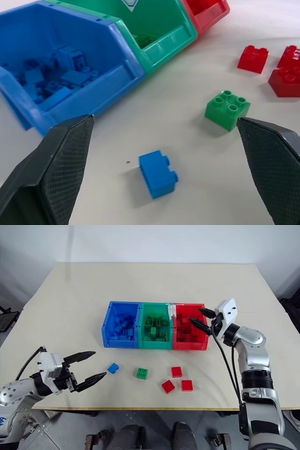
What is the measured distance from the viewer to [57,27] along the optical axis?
0.27m

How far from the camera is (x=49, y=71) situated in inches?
11.10

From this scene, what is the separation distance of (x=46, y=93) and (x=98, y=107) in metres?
0.09

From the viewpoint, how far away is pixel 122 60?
0.757ft

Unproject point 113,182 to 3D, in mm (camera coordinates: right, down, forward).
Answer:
(-30, 60, 181)

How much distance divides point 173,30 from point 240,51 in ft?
0.39

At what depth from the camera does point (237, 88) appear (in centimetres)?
26.5

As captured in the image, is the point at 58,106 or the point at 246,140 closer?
the point at 246,140

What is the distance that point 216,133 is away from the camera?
0.708 feet

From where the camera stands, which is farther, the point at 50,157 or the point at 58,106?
the point at 58,106

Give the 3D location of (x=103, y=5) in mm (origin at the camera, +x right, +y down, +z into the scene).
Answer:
(-77, -178, 349)

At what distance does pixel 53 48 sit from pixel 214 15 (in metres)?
0.26

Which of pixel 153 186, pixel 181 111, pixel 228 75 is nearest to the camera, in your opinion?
pixel 153 186

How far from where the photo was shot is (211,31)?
0.37m

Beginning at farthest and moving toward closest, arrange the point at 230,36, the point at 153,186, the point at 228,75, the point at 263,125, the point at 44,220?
the point at 230,36
the point at 228,75
the point at 153,186
the point at 263,125
the point at 44,220

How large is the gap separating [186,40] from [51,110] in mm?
200

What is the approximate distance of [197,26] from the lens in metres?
0.30

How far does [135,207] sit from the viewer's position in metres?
0.17

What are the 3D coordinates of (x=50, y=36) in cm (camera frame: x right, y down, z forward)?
(-13.2, -10.2, 27.9)

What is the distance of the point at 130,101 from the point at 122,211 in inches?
4.98

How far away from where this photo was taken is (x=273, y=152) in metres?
0.07

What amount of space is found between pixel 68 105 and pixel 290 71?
0.25 meters

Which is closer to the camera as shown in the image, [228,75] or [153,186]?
[153,186]
